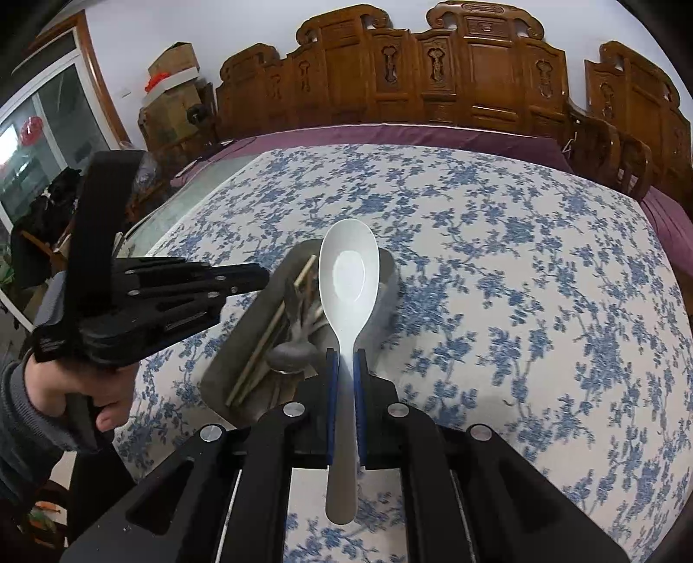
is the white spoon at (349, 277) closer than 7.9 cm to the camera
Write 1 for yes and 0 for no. 0
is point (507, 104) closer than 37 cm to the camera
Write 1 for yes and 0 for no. 0
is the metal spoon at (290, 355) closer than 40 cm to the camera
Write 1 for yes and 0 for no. 1
